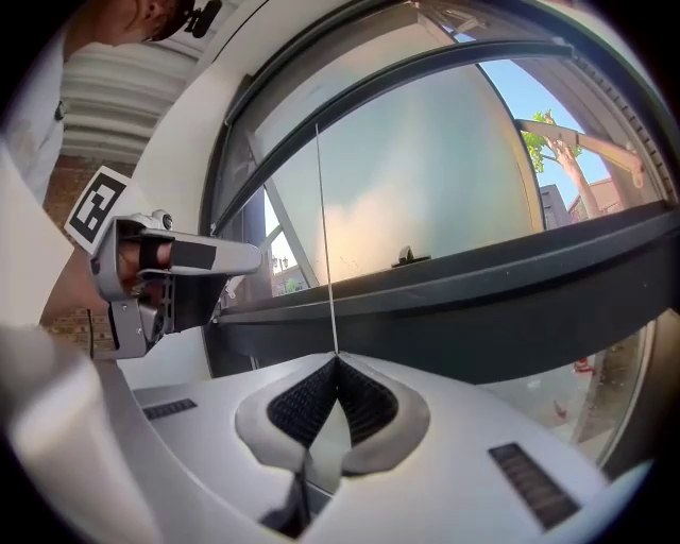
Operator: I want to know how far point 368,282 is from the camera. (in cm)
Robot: 14.6 cm or so.
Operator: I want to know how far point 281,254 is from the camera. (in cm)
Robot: It's about 58.8 cm away.
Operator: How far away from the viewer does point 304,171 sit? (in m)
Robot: Roughly 0.498 m.
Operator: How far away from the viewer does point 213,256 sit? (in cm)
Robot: The camera is 10.7 cm from point 213,256.
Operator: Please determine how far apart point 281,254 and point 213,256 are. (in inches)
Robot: I'd say 19.7 in.
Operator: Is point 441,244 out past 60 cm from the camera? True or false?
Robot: false
